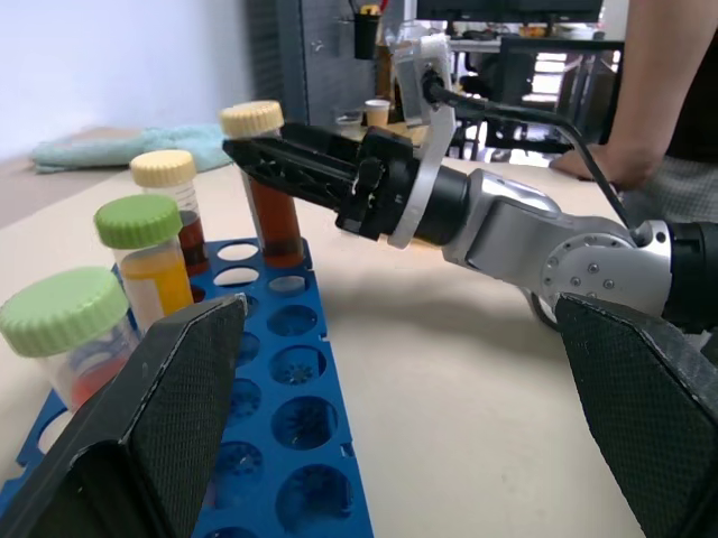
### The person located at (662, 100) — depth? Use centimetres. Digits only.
49.4

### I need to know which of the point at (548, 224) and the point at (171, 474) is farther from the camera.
point at (548, 224)

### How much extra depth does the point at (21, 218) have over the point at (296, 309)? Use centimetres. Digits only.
20.5

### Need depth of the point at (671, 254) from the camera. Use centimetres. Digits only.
23.5

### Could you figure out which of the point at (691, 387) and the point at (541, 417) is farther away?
point at (541, 417)

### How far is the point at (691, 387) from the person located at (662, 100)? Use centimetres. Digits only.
57.2

